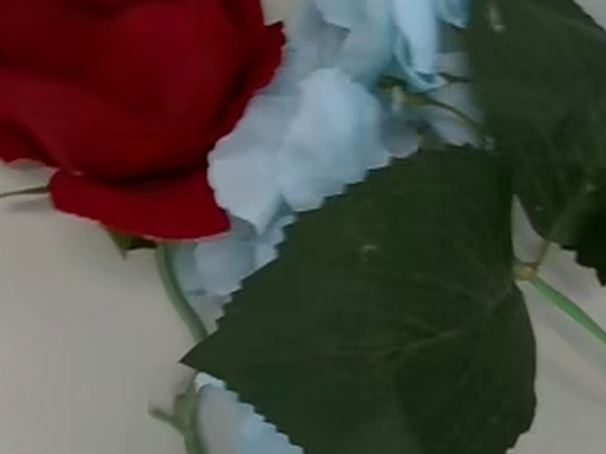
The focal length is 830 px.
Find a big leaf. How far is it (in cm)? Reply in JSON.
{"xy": [404, 324], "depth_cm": 19.9}
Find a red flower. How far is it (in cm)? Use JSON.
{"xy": [129, 70], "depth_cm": 19.6}
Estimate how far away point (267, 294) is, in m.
0.199
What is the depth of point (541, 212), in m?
0.230
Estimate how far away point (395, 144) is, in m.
0.220
